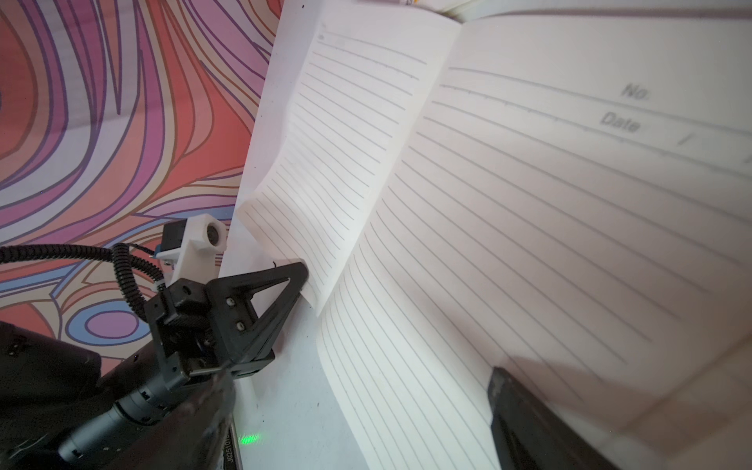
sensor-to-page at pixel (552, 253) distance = 9.5 cm
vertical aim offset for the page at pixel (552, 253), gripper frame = up 3.9 cm
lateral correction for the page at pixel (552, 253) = right
